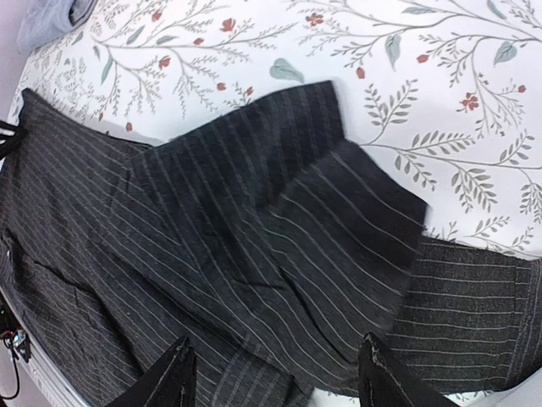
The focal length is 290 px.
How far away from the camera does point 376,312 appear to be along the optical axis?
0.553ft

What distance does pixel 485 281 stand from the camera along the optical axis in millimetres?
157

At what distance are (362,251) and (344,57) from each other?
143 mm

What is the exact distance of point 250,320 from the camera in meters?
0.203

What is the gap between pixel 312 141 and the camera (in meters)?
0.196

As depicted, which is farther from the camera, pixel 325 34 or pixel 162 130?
pixel 162 130

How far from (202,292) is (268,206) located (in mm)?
90

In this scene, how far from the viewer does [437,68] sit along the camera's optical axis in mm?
173

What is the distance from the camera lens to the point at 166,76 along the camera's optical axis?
0.250 meters

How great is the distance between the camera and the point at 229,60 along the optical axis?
0.746ft

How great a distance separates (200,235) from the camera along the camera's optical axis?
0.217 m

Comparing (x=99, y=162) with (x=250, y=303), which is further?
(x=99, y=162)

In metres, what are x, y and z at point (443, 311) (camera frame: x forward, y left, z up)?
(0.163, -0.116, -0.074)

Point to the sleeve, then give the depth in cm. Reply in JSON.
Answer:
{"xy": [279, 230], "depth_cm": 19.7}

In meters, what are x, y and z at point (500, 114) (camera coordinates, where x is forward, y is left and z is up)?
(0.158, -0.166, 0.063)

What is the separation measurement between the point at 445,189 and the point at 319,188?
88 mm

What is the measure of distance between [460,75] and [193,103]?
219 mm

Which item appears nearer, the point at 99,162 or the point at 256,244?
the point at 256,244
